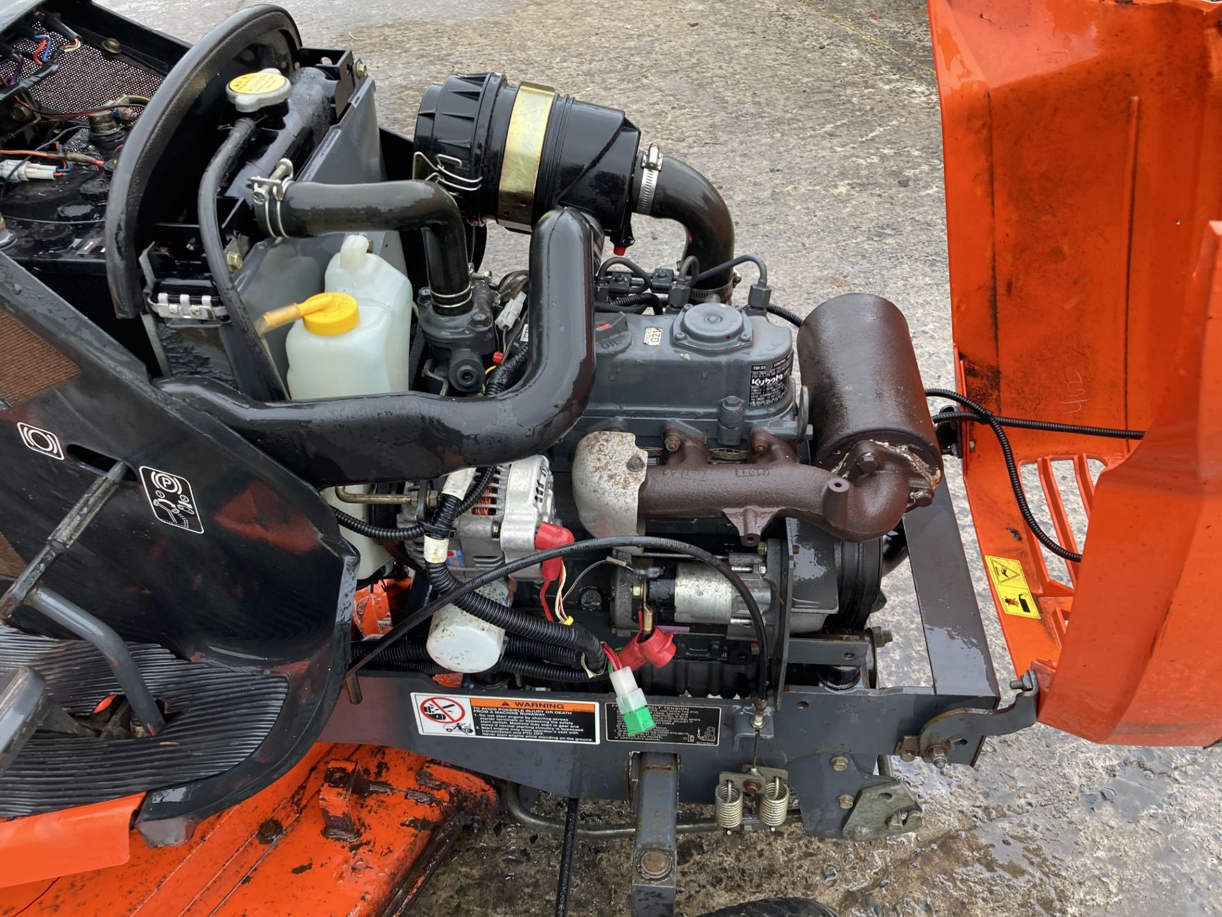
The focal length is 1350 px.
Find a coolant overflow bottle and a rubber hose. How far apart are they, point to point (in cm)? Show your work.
Coolant overflow bottle: pixel (349, 370), depth ≈ 107.4 cm
Rubber hose: pixel (220, 269), depth ≈ 98.8 cm
Gap across the image ≈ 10.3 cm
Depth gap = 107.4 - 98.8 = 8.6 cm
Straight-line distance = sqrt(gap across the image^2 + depth gap^2) = sqrt(10.3^2 + 8.6^2) = 13.4 cm
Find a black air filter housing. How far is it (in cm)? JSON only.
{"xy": [526, 152], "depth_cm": 124.0}
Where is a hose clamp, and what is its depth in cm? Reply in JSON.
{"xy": [523, 154], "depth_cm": 124.1}
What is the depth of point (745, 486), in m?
1.11
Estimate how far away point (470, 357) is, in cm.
113.8
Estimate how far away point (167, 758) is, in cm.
116.8
